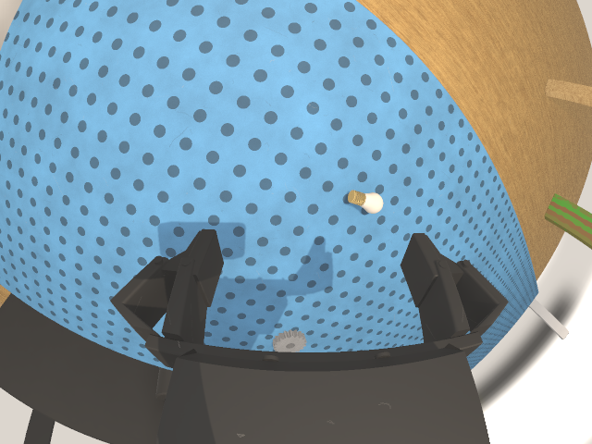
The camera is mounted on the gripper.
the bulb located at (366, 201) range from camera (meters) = 0.238
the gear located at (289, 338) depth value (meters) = 0.317
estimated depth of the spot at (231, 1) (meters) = 0.142
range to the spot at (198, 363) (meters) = 0.056
